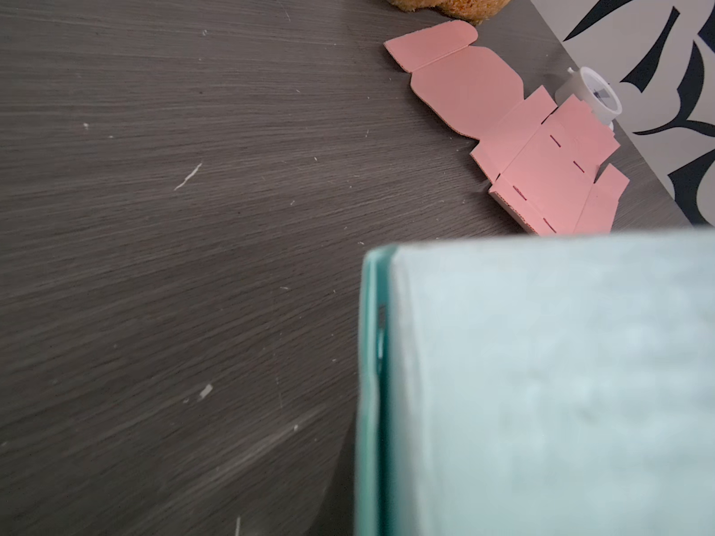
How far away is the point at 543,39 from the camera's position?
50.1 cm

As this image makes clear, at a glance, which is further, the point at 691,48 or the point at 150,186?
the point at 691,48

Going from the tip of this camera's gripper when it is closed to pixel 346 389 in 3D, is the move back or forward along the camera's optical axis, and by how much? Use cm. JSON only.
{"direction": "forward", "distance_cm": 8.0}

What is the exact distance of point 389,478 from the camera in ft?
0.18

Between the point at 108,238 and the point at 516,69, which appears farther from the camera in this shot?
the point at 516,69

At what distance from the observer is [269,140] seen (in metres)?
0.22

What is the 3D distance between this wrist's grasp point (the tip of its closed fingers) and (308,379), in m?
0.08

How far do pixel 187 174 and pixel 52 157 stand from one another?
0.06 metres

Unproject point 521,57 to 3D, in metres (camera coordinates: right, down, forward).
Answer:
(0.254, -0.303, 0.433)

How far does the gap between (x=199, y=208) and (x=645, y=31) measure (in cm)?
75.3

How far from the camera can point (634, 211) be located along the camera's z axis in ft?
1.27

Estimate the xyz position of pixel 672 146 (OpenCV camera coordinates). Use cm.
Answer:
(56.3, -20.2, 48.3)

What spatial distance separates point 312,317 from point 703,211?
0.70 meters

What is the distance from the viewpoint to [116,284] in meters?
0.16

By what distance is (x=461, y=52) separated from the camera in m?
0.36

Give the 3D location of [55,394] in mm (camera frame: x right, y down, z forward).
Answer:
(-124, 49, 137)

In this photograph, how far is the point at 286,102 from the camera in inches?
9.22

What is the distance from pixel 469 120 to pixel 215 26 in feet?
0.79

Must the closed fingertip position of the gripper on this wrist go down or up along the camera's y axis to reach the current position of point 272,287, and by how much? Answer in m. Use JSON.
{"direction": "up", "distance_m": 0.037}

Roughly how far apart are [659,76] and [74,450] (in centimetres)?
82.1

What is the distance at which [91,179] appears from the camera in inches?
6.63

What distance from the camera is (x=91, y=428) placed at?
0.448 feet

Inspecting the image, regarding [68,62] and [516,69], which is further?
[516,69]

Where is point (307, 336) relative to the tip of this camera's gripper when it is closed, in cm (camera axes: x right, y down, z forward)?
(-3.5, -1.0, 8.3)

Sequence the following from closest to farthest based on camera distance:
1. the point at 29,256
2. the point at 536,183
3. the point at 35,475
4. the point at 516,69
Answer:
1. the point at 35,475
2. the point at 29,256
3. the point at 536,183
4. the point at 516,69

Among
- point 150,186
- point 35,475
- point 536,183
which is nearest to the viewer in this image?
point 35,475

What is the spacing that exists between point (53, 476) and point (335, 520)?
13.6cm
